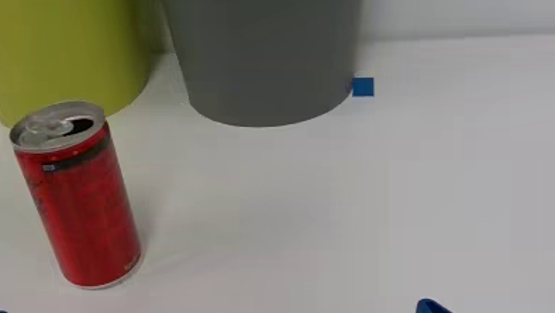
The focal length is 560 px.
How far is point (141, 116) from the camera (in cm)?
51.8
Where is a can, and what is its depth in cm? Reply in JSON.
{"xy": [76, 196], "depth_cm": 29.5}
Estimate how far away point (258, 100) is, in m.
0.456
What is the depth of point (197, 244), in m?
0.358
